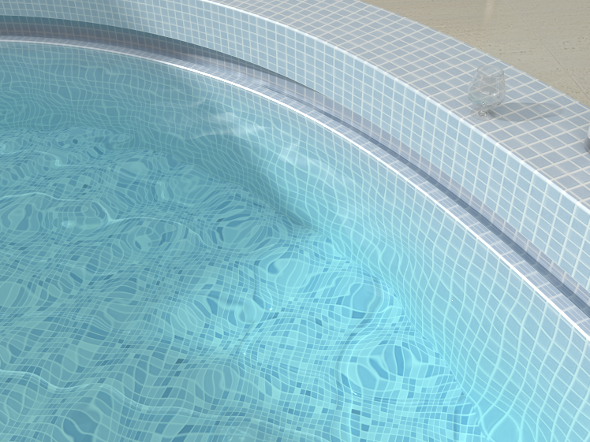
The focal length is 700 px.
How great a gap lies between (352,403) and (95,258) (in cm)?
88

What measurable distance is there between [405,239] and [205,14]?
126 centimetres

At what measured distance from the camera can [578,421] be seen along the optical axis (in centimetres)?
162

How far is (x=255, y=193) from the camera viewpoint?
2.28 m

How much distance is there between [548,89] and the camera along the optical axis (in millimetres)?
2098

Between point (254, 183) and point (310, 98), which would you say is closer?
point (254, 183)

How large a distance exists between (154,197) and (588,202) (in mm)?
1288

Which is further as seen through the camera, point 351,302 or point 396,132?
point 396,132

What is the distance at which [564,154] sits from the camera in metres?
1.84

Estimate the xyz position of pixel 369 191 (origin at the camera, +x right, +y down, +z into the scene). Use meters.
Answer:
(0.24, -0.09, 2.28)

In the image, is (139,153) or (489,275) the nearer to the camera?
(489,275)

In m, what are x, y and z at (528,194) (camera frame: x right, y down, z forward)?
(0.60, -0.07, 1.83)

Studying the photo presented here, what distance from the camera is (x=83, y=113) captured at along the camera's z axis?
8.80 feet

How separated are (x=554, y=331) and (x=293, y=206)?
844mm

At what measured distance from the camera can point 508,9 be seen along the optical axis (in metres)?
2.74

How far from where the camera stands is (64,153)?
2.47 meters

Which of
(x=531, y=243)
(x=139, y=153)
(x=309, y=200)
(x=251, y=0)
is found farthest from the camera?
(x=251, y=0)

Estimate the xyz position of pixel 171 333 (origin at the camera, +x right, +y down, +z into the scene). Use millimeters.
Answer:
(-322, 294, 1821)

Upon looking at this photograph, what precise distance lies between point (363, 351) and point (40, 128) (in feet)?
5.11

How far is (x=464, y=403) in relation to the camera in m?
1.66

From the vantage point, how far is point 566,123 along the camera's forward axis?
195 cm

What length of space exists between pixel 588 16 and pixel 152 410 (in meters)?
2.15

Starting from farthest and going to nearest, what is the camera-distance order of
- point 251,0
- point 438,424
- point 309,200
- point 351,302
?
1. point 251,0
2. point 309,200
3. point 351,302
4. point 438,424
